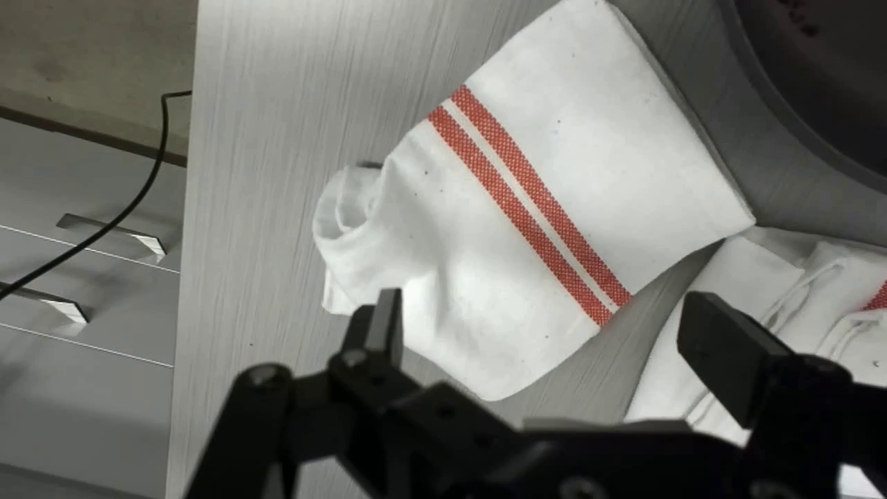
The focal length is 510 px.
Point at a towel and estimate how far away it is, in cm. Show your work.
Pixel: (477, 263)
Edges: (435, 109), (596, 333)
Span in the image = sqrt((596 - 435)^2 + (333 - 109)^2) = 276 px
Physical span: about 14.0 cm
Depth = focal length * physical span / span in the image = 510 * 14.0 / 276 = 25.9 cm
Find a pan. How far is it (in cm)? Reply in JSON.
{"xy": [824, 91], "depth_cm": 22.6}
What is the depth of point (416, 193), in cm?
23.7
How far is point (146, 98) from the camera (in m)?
1.060
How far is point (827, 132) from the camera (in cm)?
19.3
